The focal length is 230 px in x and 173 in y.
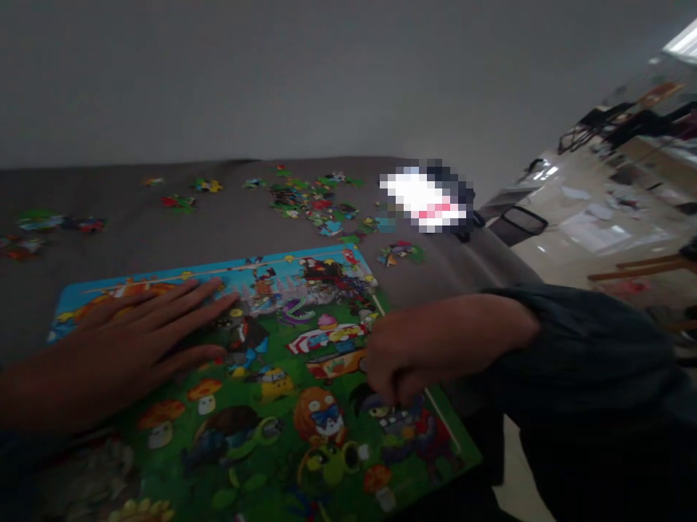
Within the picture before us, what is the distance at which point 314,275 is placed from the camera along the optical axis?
27.6 centimetres

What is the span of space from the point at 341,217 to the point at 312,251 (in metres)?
0.09

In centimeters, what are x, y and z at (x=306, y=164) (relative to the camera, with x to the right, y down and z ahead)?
(-7.2, -22.5, 40.7)

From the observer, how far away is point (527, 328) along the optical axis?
139 mm

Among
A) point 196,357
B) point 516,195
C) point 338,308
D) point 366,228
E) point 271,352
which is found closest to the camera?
point 196,357

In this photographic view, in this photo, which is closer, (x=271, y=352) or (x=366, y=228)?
(x=271, y=352)

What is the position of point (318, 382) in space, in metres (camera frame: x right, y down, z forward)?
(-0.027, 0.143, 0.204)

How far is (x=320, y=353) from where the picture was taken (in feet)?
0.73

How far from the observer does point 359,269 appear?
29.3cm

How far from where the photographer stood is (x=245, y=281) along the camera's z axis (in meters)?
0.26

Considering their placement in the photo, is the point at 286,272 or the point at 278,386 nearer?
the point at 278,386

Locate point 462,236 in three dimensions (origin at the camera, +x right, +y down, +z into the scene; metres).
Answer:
(0.176, -0.050, 0.356)

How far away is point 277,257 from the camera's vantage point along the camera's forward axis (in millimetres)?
283

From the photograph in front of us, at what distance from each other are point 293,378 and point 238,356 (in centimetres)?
5.6

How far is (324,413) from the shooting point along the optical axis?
0.19m

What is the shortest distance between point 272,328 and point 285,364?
4.5 centimetres

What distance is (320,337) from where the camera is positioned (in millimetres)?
230

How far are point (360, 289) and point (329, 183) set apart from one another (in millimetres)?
250

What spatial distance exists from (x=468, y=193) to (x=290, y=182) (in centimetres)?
27.7

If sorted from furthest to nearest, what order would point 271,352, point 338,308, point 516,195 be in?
point 516,195, point 338,308, point 271,352

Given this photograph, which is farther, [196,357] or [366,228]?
[366,228]

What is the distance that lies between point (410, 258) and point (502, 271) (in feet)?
0.47

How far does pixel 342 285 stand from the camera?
27.3cm
